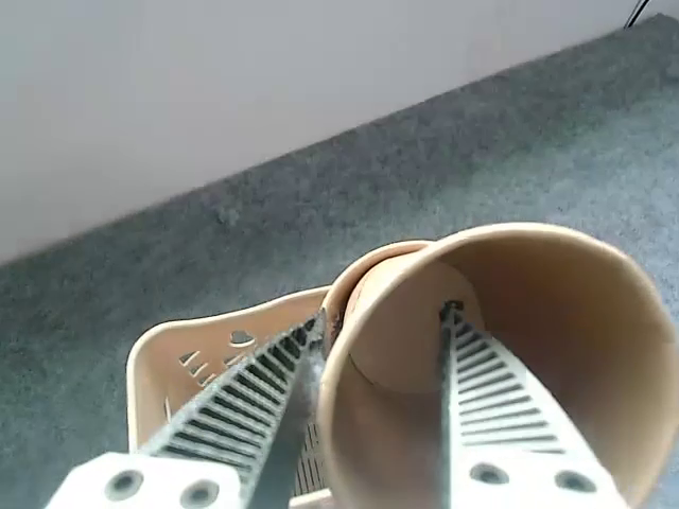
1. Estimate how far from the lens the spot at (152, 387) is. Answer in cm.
19.1 cm
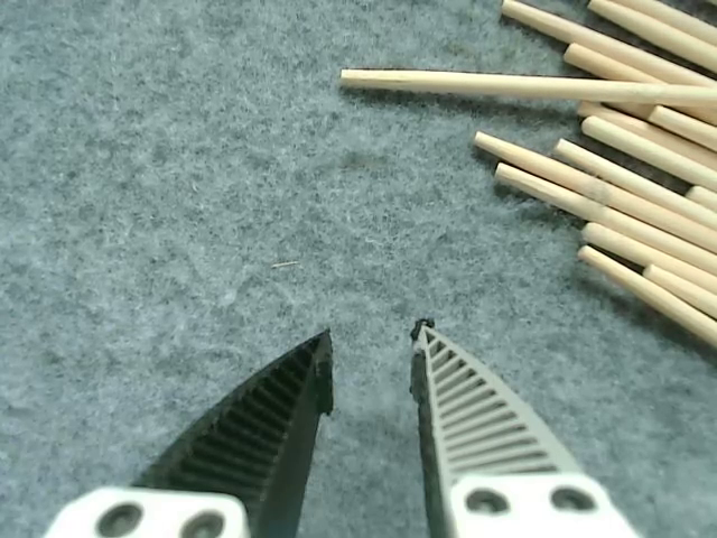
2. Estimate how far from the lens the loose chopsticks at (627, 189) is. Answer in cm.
14.1 cm
